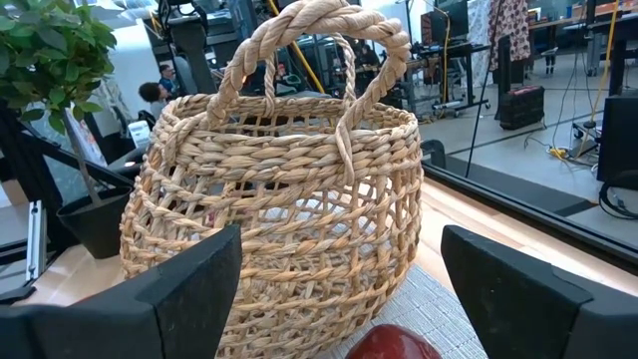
Question: Is the surface at (469, 119) in front of the surface at (52, 235), as seen from the camera?
Answer: no

Question: Is the surface at (208, 151) in front of the surface at (84, 226), as seen from the camera?
Answer: yes

Question: Is the surface at (465, 30) in front of the surface at (192, 252), as seen from the camera?
Answer: no

